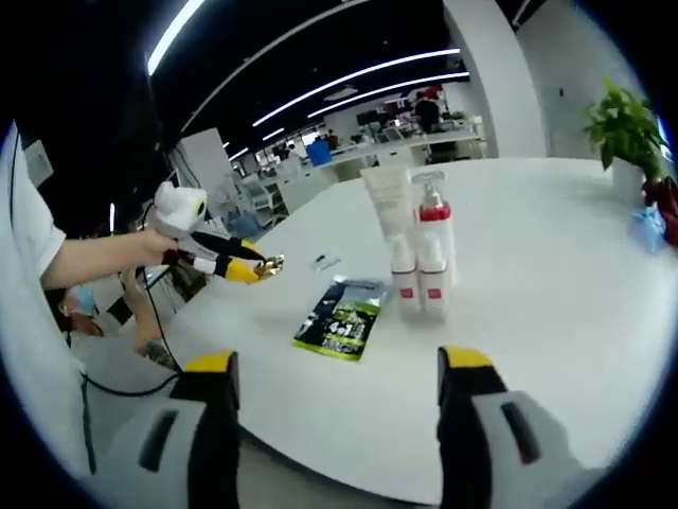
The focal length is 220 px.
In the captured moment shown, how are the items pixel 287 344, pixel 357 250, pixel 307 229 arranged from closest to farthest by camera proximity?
1. pixel 287 344
2. pixel 357 250
3. pixel 307 229

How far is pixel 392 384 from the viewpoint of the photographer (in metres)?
0.202

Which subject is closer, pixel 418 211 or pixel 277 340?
pixel 418 211

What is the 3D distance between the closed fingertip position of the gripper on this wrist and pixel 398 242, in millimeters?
128

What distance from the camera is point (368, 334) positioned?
0.274 m

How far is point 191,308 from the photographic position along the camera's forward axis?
51.3cm

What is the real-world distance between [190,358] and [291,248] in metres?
0.399

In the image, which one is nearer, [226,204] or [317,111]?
[226,204]

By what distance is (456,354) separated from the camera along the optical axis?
82mm

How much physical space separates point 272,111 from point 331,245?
5411mm

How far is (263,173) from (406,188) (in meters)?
3.919

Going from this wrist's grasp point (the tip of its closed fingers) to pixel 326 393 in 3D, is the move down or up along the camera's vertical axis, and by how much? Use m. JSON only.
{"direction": "down", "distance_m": 0.105}

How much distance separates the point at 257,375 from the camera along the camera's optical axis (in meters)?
0.264

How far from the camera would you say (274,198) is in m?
3.519

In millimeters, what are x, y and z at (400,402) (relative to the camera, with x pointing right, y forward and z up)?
(64, 180, -150)

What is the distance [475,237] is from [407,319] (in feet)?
0.760

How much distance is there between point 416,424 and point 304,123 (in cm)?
625.3

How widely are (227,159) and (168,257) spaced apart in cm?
495.0

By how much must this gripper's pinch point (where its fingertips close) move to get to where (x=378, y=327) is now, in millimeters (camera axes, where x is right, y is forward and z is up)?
(44, 153, -43)

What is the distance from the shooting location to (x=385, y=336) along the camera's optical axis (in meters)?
0.264

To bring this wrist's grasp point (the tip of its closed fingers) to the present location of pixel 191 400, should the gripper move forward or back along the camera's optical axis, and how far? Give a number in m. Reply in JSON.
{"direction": "back", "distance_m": 0.071}

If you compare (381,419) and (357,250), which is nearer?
(381,419)

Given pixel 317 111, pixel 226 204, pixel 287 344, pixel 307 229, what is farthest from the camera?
pixel 317 111

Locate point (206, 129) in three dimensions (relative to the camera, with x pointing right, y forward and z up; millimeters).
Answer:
(-2982, 3845, 2807)

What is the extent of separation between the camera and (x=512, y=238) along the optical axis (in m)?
0.320

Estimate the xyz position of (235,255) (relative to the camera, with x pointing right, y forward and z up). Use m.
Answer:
(-0.170, 0.346, -0.003)

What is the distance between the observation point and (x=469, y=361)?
3.09 inches
